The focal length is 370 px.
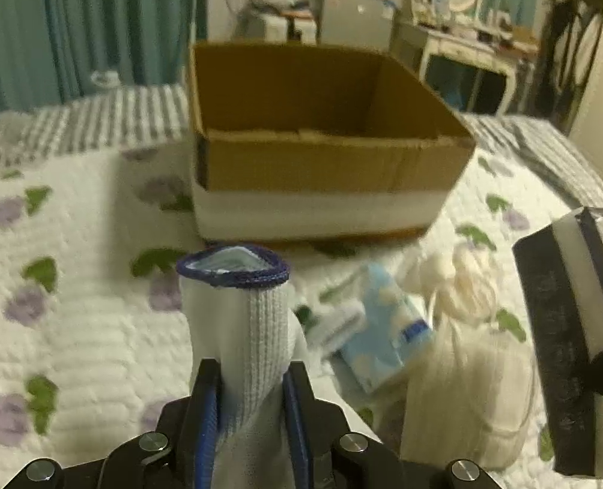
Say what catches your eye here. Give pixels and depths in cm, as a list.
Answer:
- cardboard box (330,158): 23.5 cm
- limp white sock (249,355): 9.2 cm

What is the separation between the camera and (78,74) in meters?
1.748

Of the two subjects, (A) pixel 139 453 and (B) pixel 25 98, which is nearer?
(A) pixel 139 453

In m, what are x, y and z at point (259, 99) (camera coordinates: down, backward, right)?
(-0.160, -0.385, -0.042)

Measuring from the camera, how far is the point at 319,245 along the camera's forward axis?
316mm

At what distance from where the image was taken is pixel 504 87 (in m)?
2.035

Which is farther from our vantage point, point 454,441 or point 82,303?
point 82,303

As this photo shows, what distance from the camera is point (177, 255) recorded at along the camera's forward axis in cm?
28.2

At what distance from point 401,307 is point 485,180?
31.8 centimetres

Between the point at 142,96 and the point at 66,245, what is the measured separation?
30.6 centimetres

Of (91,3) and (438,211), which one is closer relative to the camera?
(438,211)

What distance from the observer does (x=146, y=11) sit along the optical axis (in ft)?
5.491

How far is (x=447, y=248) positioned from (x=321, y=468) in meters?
0.313

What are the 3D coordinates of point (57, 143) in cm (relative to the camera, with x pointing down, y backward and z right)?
(-14.1, -39.2, -30.7)

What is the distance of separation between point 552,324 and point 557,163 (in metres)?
0.569

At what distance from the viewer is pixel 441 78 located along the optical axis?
219.9 cm

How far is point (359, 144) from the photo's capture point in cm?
23.3

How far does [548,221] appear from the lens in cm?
41.6
